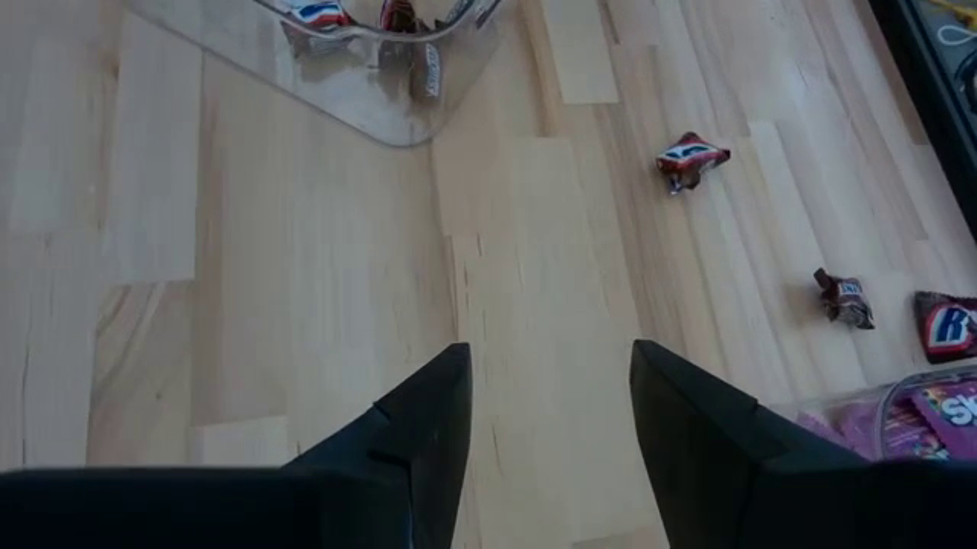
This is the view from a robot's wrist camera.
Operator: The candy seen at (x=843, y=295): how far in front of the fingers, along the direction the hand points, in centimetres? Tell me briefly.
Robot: Still 18.3 centimetres.
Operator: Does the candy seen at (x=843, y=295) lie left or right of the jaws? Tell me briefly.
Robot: Easy: right.
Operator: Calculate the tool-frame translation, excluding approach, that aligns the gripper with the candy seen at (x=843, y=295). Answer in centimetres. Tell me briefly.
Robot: Move 20.3 centimetres right and 5.9 centimetres down.
